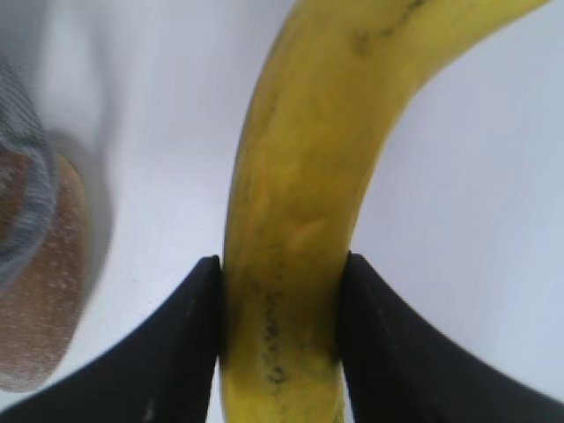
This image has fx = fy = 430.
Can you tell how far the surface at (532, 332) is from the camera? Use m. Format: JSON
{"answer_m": 0.267}
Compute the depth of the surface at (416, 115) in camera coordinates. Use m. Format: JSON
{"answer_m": 0.237}
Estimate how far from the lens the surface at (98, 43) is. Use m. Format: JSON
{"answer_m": 0.210}
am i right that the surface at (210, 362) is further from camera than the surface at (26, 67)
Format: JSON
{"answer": false}
